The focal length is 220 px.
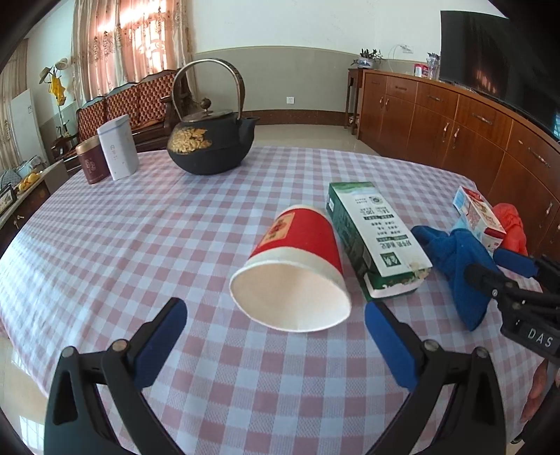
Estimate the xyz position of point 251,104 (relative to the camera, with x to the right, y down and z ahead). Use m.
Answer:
(-0.256, -1.512, 2.062)

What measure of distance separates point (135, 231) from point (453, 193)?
1.716 ft

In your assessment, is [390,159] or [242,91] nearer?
[242,91]

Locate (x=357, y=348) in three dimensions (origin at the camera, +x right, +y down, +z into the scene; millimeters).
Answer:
(60, 79, 131)

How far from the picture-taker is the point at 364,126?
5.710 feet

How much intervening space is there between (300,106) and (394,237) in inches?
98.09

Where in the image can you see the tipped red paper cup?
(295,266)

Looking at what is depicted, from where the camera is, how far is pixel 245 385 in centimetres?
11.5

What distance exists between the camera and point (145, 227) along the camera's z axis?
23.6 centimetres

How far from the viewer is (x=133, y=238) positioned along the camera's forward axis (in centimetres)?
22.1

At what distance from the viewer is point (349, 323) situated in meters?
0.146

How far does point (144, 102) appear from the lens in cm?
165.2

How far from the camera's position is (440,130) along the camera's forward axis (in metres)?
0.857

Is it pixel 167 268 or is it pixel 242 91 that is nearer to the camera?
pixel 167 268

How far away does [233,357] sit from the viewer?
130 mm

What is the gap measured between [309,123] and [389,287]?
2572 millimetres

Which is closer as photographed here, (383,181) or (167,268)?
(167,268)

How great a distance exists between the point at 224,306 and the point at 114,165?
39.5 cm
